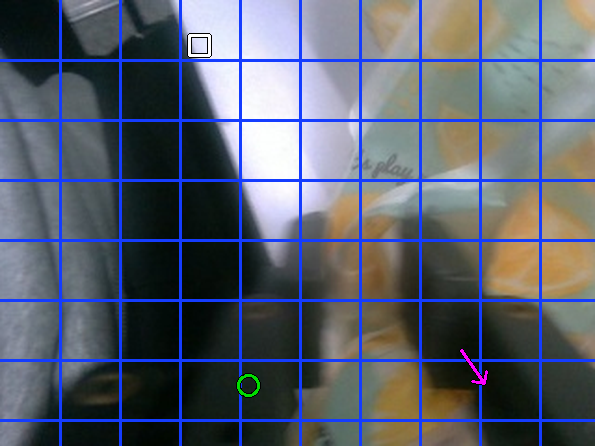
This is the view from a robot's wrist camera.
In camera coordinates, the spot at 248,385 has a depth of 6 centimeters.
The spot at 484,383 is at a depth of 6 centimeters.
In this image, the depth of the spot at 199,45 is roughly 16 centimeters.
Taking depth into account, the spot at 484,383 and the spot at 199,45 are 15 centimeters apart.
